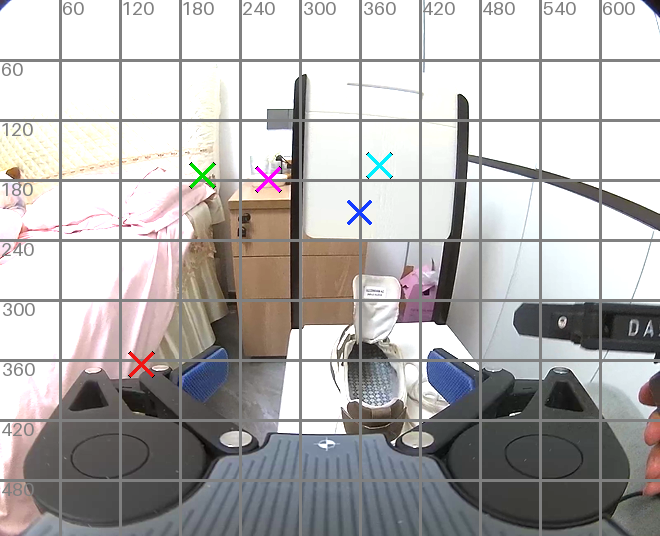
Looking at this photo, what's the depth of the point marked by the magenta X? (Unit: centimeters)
about 101.8 cm
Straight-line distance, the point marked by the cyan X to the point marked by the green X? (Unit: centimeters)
about 77.5 cm
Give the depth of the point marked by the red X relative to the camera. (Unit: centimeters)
about 47.9 cm
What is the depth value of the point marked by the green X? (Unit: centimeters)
about 105.0 cm
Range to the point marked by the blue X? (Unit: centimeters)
about 56.9 cm
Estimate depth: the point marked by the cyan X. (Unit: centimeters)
about 54.2 cm
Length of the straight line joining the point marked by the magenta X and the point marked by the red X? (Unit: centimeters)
about 74.5 cm
